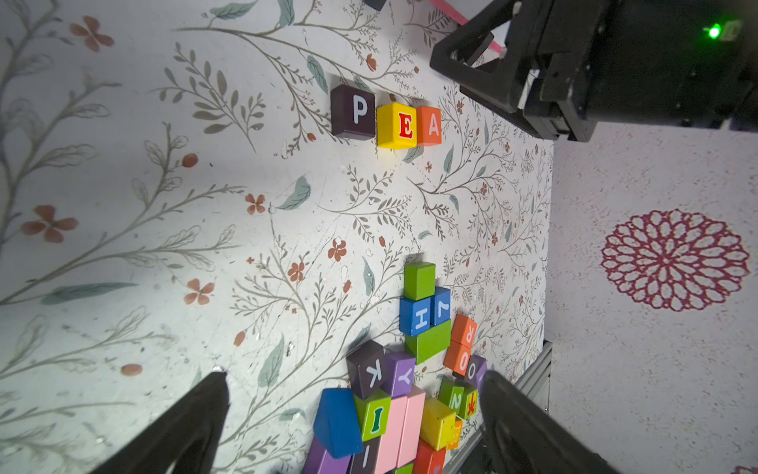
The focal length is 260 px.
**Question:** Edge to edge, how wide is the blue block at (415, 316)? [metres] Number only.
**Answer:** 0.033

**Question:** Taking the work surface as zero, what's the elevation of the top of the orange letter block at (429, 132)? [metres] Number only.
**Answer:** 0.027

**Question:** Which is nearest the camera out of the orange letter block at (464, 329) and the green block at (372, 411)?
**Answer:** green block

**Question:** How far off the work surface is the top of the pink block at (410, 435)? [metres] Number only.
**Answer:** 0.016

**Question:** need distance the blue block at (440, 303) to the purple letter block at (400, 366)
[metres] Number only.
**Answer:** 0.074

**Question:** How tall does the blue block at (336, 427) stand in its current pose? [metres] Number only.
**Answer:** 0.025

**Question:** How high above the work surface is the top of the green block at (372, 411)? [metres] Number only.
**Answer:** 0.019

